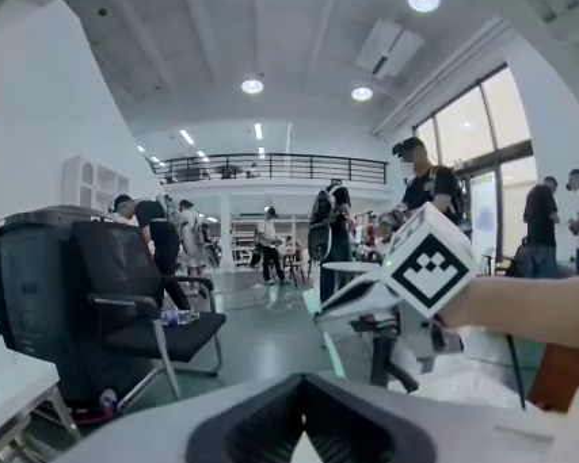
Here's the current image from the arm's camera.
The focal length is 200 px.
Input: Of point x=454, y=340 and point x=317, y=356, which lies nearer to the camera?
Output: Point x=454, y=340, it seems.
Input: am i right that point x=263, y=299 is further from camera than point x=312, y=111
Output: no
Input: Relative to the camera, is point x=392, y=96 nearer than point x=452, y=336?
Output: no
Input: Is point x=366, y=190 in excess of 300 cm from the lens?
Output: yes
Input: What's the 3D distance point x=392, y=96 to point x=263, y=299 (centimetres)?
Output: ~623 cm
